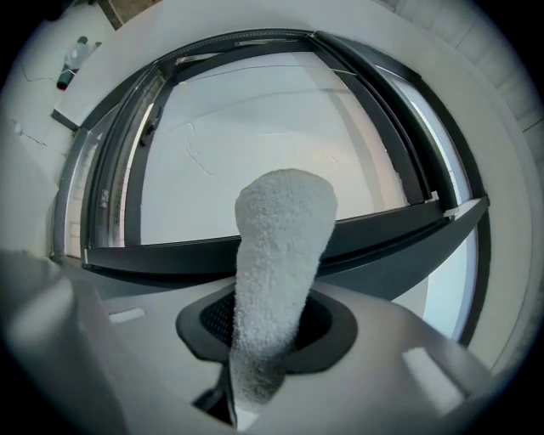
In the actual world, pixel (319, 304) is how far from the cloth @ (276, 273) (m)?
0.032 m
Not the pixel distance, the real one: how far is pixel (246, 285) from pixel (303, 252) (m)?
0.038 m
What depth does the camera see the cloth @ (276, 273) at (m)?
0.066 m
